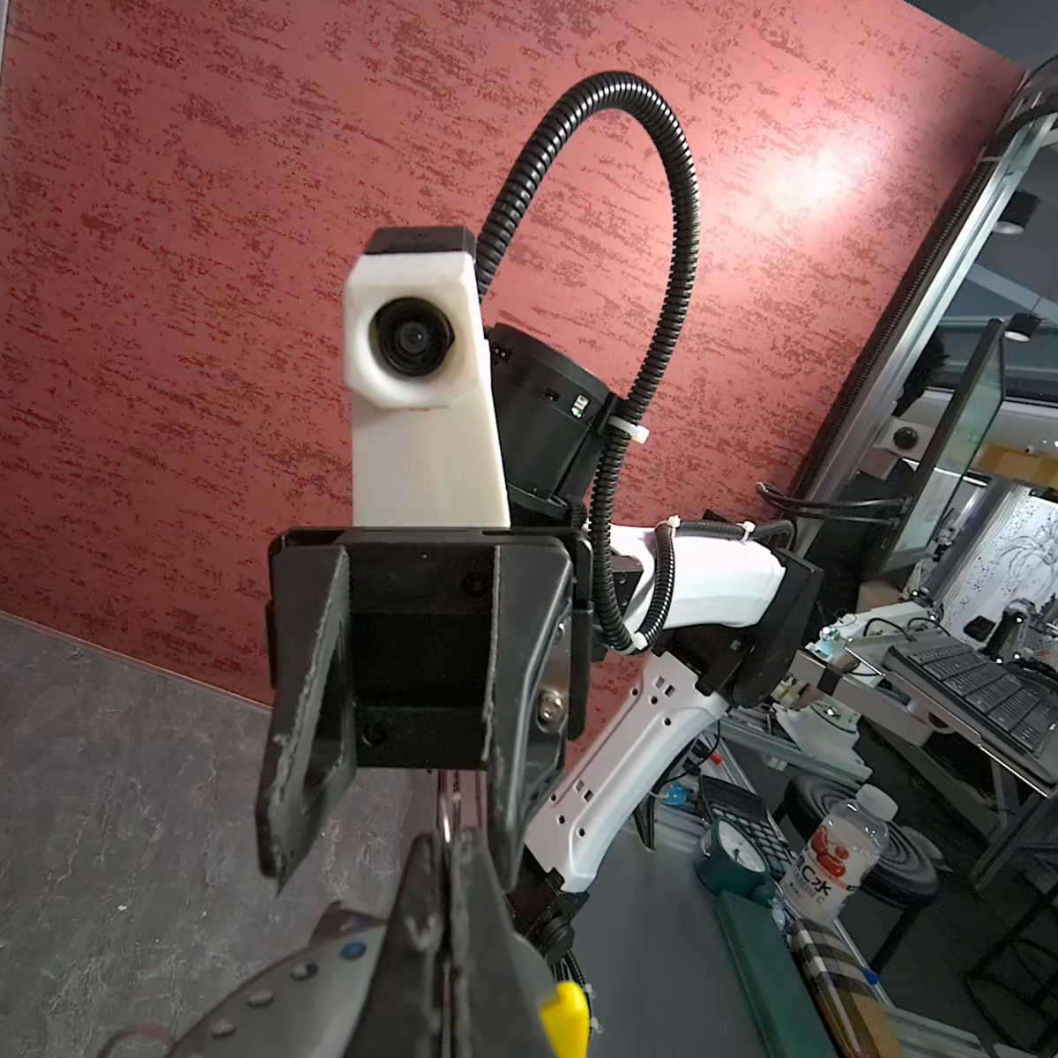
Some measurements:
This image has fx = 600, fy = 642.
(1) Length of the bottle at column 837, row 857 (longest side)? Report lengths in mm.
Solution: 182 mm.
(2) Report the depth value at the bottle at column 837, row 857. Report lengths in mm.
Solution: 739 mm.
